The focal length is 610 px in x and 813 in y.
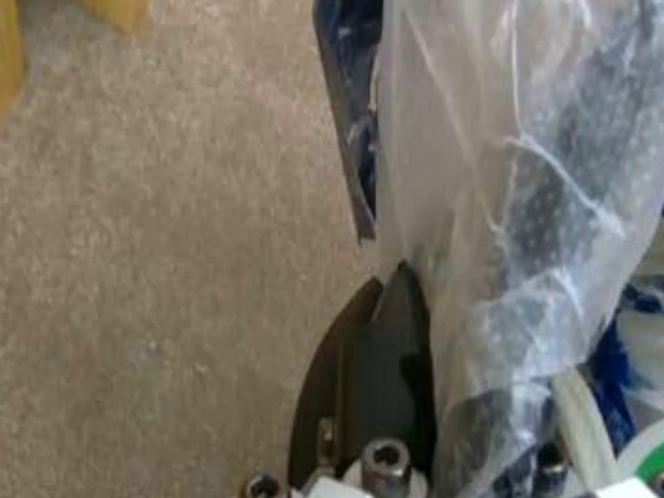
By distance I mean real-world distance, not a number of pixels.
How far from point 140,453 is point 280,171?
0.692ft

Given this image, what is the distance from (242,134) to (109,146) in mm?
106

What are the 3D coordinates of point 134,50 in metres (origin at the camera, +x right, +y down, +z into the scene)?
(-0.161, -0.121, 0.518)

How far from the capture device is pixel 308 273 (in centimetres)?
48.7

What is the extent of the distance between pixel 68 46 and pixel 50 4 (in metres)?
0.034

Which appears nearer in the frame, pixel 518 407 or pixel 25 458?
pixel 518 407

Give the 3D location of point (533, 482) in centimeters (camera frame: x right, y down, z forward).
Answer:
(3.3, 2.9, 9.7)

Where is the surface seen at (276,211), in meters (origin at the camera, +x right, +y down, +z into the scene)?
(-0.044, -0.022, 0.501)

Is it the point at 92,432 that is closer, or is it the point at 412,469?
the point at 412,469

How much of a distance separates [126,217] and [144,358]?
0.085m

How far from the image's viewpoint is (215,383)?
427 mm

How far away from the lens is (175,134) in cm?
49.8

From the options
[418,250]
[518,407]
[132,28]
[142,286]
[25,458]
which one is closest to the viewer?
[518,407]

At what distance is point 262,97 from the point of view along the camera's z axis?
545 mm

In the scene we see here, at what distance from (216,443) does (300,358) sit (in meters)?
0.081

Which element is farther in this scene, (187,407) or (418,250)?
(187,407)

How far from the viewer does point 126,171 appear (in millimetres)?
471

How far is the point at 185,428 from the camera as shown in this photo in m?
0.407

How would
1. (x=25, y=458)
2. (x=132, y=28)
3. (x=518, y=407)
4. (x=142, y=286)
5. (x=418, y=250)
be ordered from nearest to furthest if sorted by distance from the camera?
1. (x=518, y=407)
2. (x=418, y=250)
3. (x=25, y=458)
4. (x=142, y=286)
5. (x=132, y=28)

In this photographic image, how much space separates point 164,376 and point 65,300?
0.248 ft

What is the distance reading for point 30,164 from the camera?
448 millimetres

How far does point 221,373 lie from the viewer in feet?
1.415

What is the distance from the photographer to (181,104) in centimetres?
51.2
